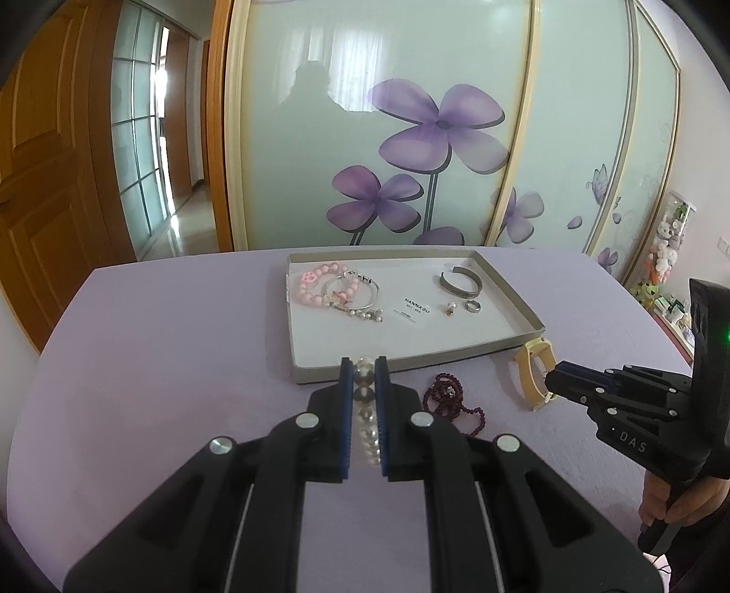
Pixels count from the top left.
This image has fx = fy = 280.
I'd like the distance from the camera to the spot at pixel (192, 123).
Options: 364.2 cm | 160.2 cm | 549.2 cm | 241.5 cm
241.5 cm
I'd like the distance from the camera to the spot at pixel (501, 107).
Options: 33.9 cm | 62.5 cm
62.5 cm
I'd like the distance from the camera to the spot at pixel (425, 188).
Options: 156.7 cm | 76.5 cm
76.5 cm
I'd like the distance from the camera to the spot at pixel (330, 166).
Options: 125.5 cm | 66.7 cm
66.7 cm
